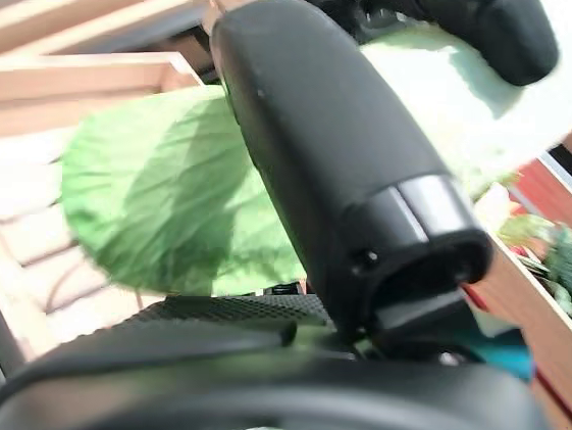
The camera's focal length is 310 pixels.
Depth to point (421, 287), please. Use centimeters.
6.0 centimeters

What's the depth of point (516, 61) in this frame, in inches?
5.0 inches

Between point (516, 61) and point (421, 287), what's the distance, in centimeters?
12.1 centimeters

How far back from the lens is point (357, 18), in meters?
0.192 meters

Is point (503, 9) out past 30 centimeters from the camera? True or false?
false

